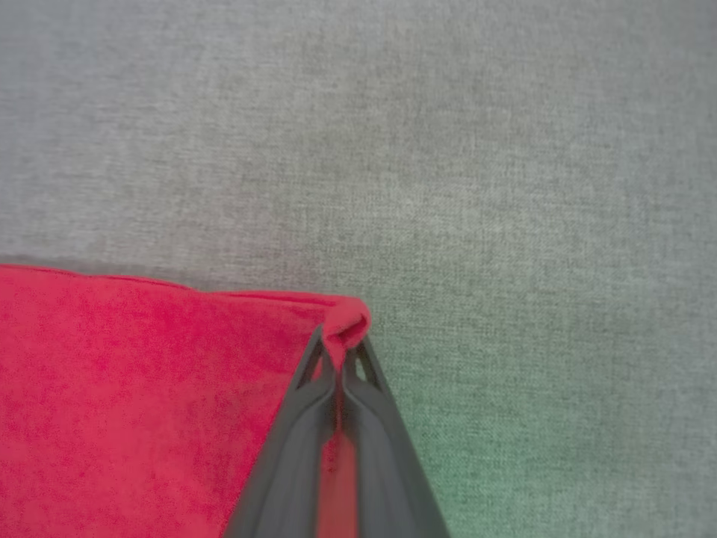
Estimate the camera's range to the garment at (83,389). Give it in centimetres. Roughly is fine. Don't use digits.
eleven centimetres
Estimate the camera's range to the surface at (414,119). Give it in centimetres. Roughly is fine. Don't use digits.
fourteen centimetres
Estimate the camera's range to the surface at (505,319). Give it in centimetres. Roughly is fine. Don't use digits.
thirteen centimetres
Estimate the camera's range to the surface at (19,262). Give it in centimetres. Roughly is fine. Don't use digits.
twelve centimetres
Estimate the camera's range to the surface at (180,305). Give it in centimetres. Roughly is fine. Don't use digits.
twelve centimetres
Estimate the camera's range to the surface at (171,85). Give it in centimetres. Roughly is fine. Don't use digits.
fourteen centimetres
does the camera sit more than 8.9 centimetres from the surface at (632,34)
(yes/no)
yes
